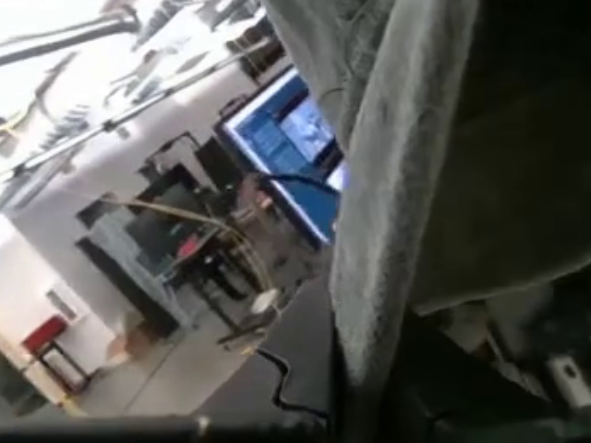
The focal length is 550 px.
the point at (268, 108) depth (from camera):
1.16 meters
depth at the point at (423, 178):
0.07 meters
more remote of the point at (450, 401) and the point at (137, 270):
the point at (137, 270)
